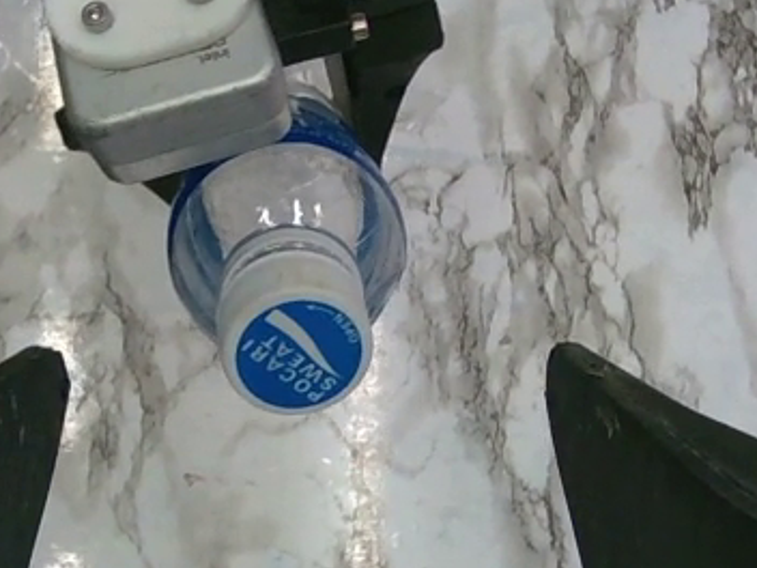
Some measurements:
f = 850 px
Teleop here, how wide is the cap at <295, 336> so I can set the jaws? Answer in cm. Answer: 2.9 centimeters
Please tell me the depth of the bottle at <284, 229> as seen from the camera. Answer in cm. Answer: 17.8 centimeters
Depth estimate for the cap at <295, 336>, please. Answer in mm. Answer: 159 millimeters
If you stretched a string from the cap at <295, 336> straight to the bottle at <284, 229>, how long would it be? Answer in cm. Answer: 2.9 centimeters
